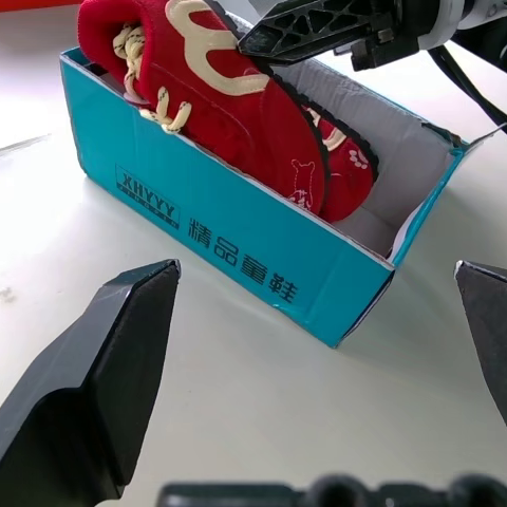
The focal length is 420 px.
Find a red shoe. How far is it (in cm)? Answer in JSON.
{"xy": [172, 53], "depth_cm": 19.3}
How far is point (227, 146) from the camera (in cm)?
20.3
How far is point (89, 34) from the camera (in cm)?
20.0
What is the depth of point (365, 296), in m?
0.200
